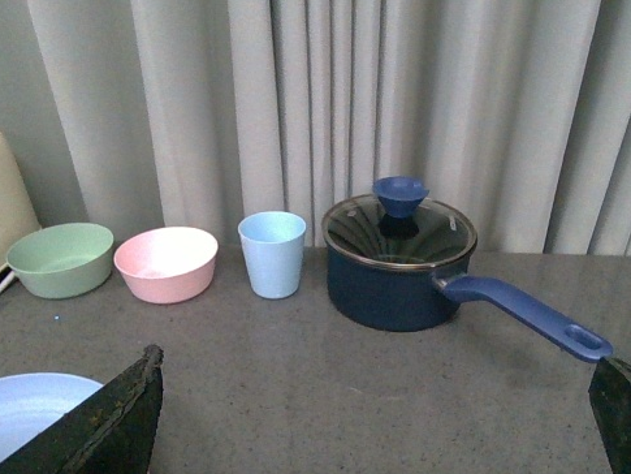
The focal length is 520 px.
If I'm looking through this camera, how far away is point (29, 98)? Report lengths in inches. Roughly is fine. 26 inches
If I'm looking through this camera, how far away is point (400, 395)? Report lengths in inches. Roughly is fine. 18 inches
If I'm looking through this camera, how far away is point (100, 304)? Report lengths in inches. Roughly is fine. 24 inches
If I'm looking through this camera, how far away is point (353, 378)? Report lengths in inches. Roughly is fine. 19 inches
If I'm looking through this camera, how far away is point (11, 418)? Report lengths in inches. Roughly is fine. 17 inches
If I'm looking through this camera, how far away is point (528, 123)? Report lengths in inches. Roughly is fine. 25 inches
